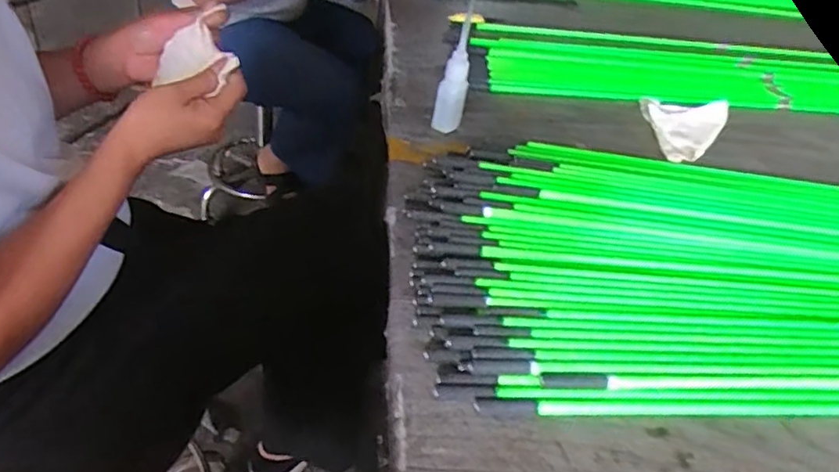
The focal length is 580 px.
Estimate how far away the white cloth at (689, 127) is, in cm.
66.5
